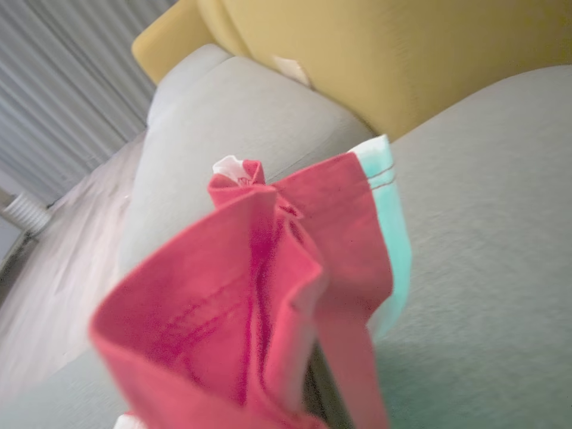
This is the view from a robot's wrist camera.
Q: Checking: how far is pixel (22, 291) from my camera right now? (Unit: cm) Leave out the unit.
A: 183.4
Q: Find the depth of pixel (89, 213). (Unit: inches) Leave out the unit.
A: 87.5
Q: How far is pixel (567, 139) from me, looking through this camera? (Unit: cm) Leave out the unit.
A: 24.3
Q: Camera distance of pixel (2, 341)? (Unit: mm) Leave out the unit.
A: 1456
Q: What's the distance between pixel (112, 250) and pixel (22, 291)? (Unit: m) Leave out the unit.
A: 1.045
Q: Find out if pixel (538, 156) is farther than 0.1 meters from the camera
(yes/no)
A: Yes.
